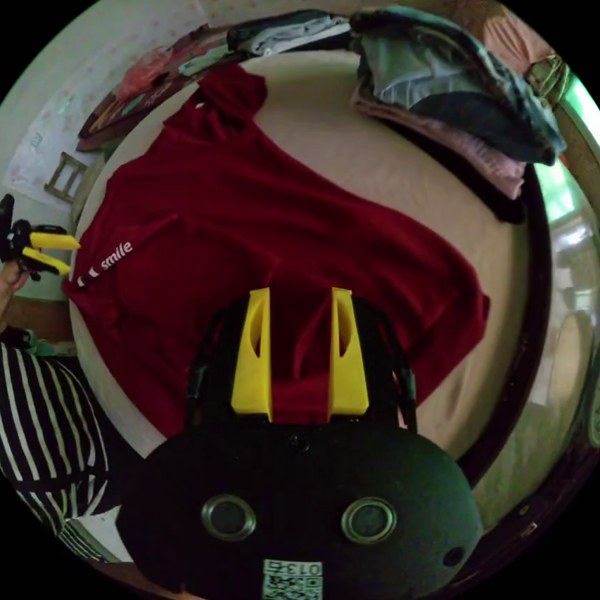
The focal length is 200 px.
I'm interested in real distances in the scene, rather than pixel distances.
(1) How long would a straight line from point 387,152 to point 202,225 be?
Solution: About 24.6 centimetres.
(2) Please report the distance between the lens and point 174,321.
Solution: About 19.6 centimetres.
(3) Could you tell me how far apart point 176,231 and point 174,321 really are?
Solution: About 11.2 centimetres.
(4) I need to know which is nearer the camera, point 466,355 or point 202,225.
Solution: Point 466,355.
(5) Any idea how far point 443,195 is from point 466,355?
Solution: About 18.2 centimetres.
